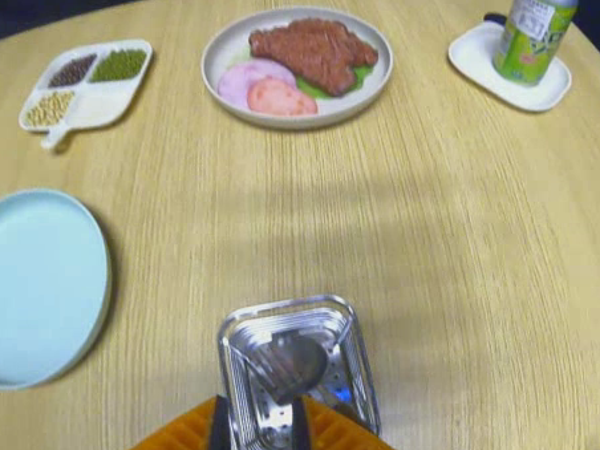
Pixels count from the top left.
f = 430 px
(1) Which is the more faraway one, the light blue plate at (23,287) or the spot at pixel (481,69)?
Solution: The spot at pixel (481,69)
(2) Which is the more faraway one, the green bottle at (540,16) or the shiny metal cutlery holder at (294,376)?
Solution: The green bottle
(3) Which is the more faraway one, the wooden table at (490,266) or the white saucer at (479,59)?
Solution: The white saucer
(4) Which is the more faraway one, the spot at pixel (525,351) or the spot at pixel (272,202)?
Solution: The spot at pixel (272,202)
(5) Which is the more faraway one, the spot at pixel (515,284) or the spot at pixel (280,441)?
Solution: The spot at pixel (515,284)
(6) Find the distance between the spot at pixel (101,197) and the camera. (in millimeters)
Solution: Approximately 395 millimetres
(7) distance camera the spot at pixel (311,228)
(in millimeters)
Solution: Approximately 362 millimetres
